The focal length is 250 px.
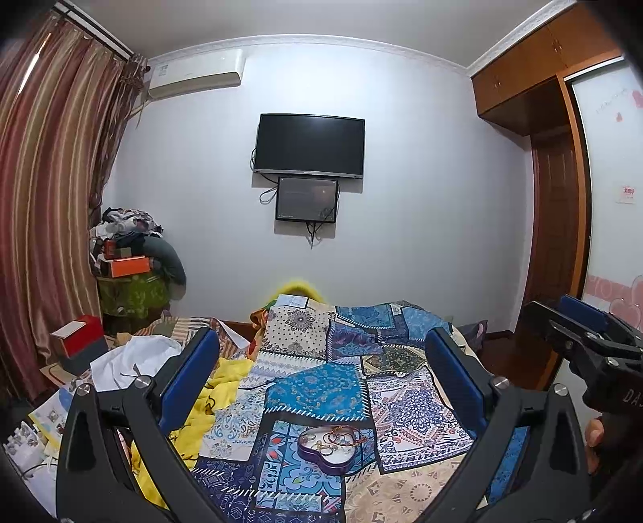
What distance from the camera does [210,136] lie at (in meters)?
1.535

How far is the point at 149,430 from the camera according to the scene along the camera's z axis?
0.046 meters

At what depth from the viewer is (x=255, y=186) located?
160.9 centimetres

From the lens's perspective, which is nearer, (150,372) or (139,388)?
(139,388)

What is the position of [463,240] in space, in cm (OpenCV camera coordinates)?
(111.7, -14.9, 173.2)

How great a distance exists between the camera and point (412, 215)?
1684 mm

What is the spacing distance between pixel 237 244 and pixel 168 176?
79.6 cm

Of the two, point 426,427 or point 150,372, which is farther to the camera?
point 150,372

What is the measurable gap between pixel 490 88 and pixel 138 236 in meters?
2.867

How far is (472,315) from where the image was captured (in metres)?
1.847

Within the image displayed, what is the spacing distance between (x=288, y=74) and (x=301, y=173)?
0.854 metres

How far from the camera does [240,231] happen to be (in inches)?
64.90

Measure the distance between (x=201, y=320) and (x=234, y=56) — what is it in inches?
72.38

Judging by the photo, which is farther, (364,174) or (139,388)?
(364,174)

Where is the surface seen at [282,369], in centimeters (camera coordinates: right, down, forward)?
(-12.2, 33.5, 69.8)

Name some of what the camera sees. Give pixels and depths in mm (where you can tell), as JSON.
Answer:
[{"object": "patchwork bedspread", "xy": [322, 386], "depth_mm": 515}, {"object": "wardrobe", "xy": [563, 201]}, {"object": "TV", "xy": [310, 147], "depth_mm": 1516}, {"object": "red box", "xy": [78, 334]}, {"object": "yellow cloth", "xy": [213, 398], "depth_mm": 495}, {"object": "purple heart-shaped tin", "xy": [332, 449], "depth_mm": 314}]

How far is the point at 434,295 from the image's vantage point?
179.1 cm

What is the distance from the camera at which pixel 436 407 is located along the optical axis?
39.6cm
